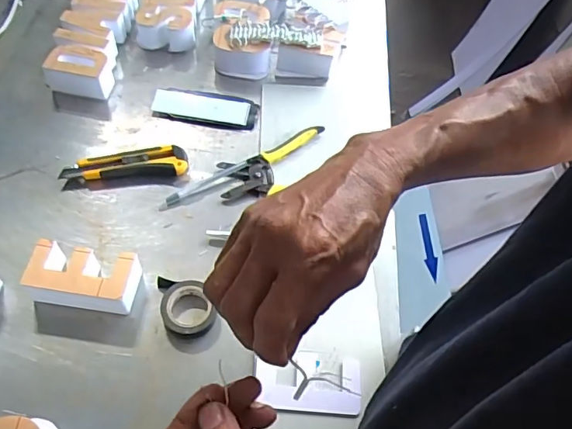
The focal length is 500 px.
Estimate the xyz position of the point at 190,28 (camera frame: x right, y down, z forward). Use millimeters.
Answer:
(-145, -283, 761)

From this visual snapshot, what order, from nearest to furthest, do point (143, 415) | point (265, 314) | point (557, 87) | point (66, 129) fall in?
1. point (265, 314)
2. point (557, 87)
3. point (143, 415)
4. point (66, 129)

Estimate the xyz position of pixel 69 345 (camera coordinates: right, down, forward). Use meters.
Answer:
(-0.230, 0.139, 0.522)

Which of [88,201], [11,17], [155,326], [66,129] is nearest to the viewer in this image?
[155,326]

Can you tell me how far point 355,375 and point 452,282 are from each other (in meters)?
0.94

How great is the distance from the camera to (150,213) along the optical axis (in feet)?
2.04

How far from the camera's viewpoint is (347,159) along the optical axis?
12.42 inches

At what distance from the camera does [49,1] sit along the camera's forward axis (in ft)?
2.69

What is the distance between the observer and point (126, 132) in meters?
0.69

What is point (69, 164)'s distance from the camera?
0.65m

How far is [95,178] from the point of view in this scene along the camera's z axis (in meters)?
0.63

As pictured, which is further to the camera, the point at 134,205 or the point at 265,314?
the point at 134,205

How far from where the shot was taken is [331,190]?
11.52 inches

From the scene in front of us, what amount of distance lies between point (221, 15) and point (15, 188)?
0.40 m

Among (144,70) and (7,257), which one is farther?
(144,70)

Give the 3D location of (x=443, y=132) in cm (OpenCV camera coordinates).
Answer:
(10.4, -5.4, 33.5)

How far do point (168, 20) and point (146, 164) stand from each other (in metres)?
0.26

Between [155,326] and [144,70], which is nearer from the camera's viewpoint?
[155,326]

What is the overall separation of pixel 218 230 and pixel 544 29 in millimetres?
1426

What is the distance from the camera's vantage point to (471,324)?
31.9 cm

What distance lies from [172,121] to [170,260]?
0.711 ft

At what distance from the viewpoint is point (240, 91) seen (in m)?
0.76

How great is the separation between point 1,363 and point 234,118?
42.0 centimetres
